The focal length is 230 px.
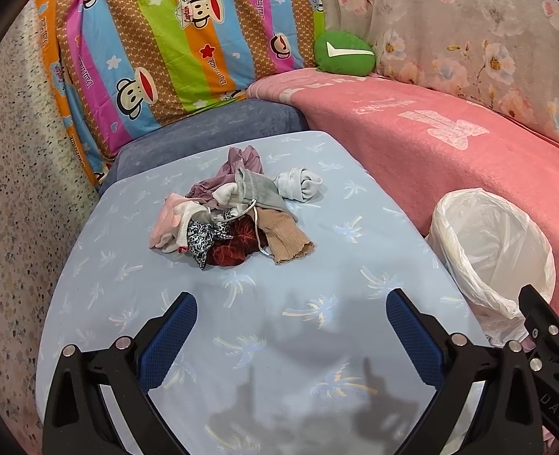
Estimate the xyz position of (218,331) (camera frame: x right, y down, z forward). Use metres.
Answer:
(-0.066, 0.110, 0.224)

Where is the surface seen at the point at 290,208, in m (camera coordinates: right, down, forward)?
(0.016, -0.028, 0.349)

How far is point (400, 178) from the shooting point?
0.49 metres

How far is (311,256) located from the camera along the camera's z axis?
0.28 m

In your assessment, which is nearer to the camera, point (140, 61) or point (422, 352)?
point (422, 352)

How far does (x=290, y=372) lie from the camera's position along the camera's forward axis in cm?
18.4

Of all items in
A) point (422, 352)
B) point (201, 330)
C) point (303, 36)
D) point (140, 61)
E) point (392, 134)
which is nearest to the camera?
point (422, 352)

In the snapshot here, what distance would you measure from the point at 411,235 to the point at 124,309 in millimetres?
402

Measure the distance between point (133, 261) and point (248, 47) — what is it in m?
1.02

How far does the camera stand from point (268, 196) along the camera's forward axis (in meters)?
0.31

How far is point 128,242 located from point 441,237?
0.49 m

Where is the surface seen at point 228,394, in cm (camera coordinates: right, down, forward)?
(-5.0, 15.6, 17.3)

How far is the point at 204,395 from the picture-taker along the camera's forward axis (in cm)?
17.2

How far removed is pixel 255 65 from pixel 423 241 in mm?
1075

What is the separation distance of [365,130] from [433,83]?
708mm

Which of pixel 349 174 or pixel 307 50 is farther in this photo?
pixel 307 50

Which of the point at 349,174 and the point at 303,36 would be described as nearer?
the point at 349,174

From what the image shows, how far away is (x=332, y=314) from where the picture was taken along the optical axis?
0.22 metres

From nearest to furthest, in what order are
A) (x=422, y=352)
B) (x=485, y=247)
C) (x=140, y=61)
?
(x=422, y=352), (x=485, y=247), (x=140, y=61)

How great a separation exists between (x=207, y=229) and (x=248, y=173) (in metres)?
0.09

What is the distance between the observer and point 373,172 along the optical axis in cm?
57.1

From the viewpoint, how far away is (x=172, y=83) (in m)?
0.77

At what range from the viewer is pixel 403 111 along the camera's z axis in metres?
0.52
